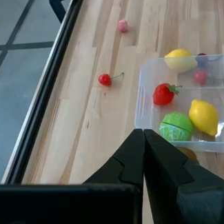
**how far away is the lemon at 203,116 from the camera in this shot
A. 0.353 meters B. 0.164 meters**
A. 0.353 meters

